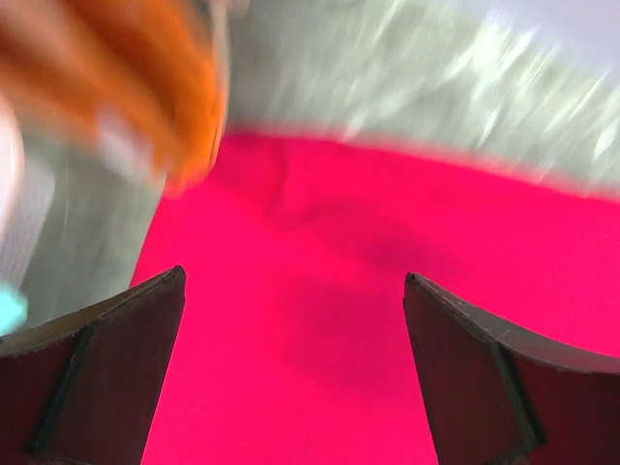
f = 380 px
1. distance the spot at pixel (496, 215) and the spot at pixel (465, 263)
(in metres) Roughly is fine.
0.05
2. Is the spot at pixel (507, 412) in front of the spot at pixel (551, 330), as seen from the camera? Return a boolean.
true
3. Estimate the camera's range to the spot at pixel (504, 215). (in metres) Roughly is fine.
0.30
